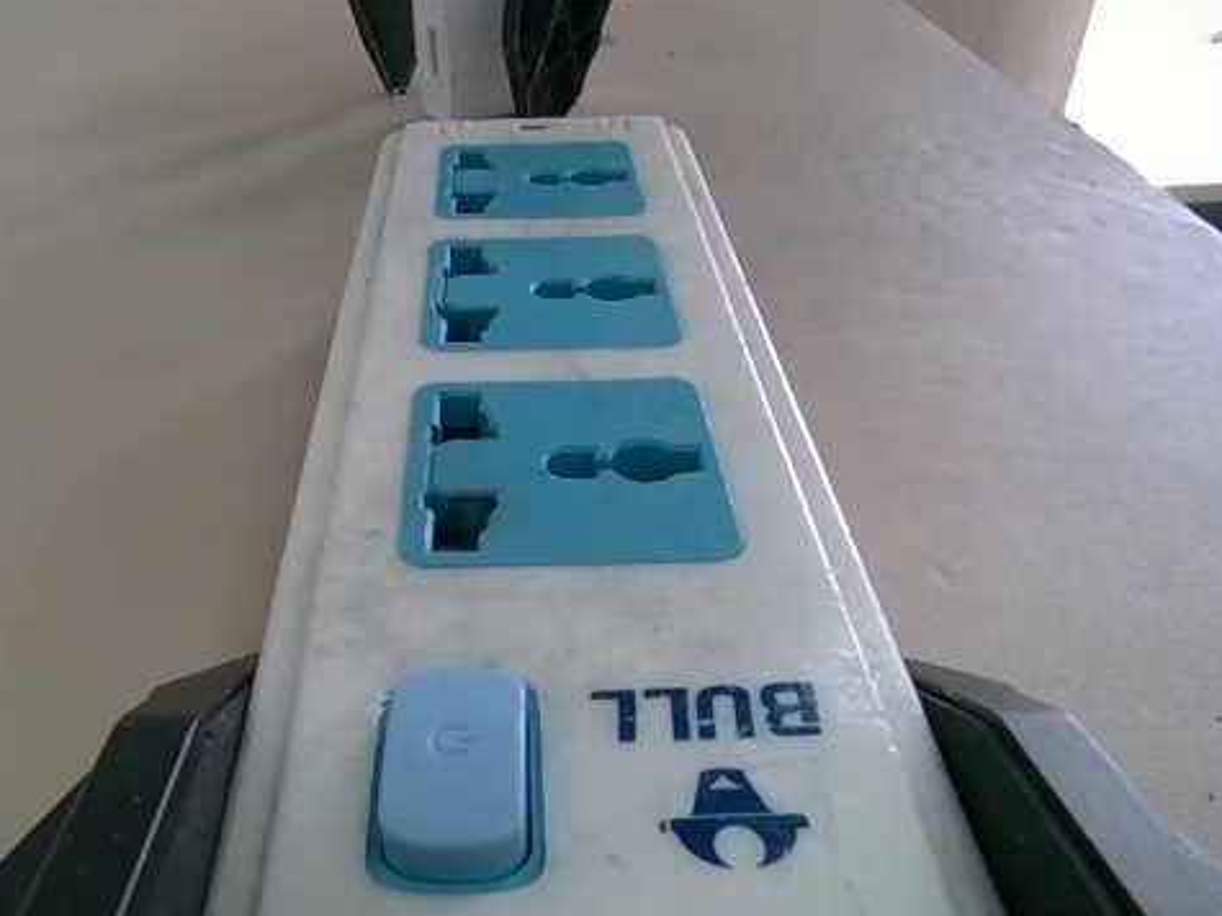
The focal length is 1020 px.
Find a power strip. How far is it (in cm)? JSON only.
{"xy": [603, 891], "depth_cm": 6.9}
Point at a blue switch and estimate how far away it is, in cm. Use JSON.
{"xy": [459, 775], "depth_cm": 7.2}
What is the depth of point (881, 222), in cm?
22.4
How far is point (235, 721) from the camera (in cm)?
8.4
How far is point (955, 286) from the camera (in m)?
0.200
